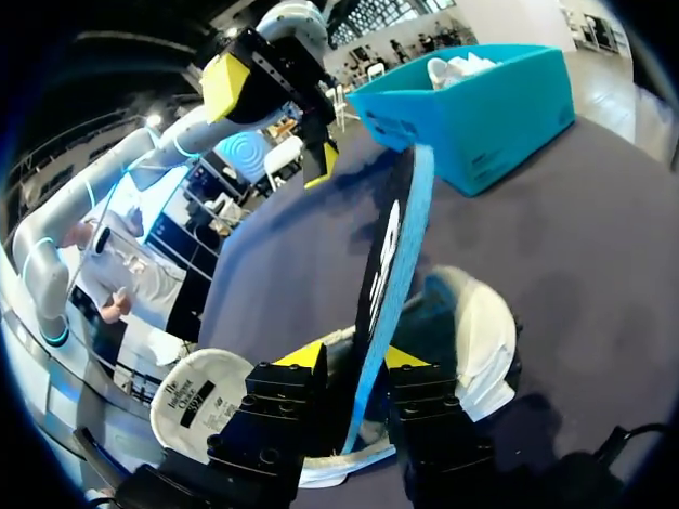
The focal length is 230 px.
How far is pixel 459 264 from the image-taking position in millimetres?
206

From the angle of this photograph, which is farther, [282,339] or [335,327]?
[282,339]

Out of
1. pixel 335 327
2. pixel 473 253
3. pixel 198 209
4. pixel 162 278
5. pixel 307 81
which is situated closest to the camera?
pixel 307 81

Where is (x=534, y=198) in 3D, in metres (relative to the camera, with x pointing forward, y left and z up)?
(0.182, -0.219, 0.066)

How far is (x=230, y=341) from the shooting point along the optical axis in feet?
1.25

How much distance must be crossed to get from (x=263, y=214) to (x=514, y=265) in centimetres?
68.8

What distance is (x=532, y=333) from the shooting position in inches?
4.92

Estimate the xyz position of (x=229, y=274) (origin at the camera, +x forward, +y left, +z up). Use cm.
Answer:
(59.5, 31.5, -5.5)

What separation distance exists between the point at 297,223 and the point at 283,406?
451 mm

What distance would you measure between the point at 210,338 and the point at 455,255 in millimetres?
521

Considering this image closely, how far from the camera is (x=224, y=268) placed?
25.81 inches

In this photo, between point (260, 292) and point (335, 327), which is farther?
point (260, 292)

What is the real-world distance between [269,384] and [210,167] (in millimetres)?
5192

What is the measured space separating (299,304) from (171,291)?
99.7 centimetres

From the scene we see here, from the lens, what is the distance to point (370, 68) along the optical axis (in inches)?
129.02

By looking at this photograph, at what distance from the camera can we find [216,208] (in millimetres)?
3316

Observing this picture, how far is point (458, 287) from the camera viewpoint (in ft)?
0.30

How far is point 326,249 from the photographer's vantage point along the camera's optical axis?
0.36m

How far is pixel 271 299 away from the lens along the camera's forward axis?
375 millimetres

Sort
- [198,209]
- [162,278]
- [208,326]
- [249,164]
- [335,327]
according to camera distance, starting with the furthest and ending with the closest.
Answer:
1. [198,209]
2. [249,164]
3. [162,278]
4. [208,326]
5. [335,327]

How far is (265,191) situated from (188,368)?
140.74 inches

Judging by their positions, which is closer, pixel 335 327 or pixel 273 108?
pixel 273 108

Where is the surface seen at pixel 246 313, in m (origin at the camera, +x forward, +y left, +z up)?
(0.403, 0.180, -0.112)
